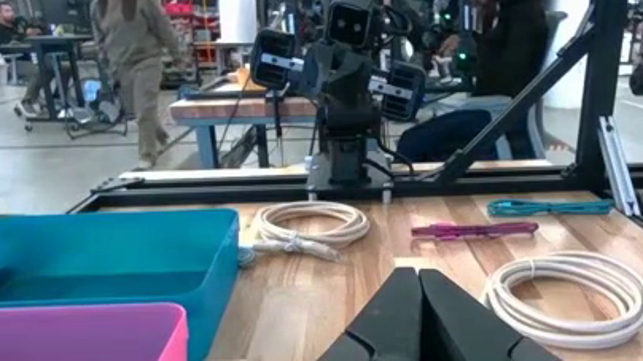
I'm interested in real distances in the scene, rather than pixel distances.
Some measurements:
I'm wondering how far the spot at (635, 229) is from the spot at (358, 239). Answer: about 350 mm
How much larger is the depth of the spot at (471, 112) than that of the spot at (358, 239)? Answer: about 1262 mm
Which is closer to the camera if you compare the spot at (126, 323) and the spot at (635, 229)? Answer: the spot at (126, 323)
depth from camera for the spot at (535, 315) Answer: about 407 mm
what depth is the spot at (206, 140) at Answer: about 1870 mm
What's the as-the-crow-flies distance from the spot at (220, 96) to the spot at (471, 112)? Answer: about 919 mm
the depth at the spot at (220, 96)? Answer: about 1912 mm
